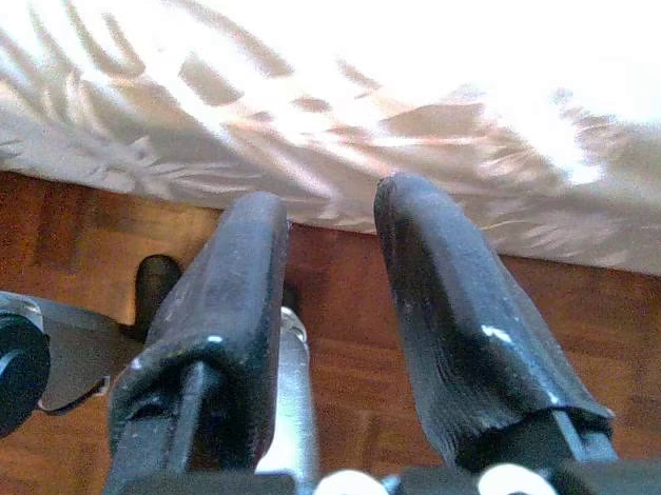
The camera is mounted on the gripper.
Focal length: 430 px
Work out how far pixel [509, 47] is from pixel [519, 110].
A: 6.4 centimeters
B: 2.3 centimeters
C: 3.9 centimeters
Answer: C
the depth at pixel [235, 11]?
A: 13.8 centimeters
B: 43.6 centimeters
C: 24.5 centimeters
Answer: C
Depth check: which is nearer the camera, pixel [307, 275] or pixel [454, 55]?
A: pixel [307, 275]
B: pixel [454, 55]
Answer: B
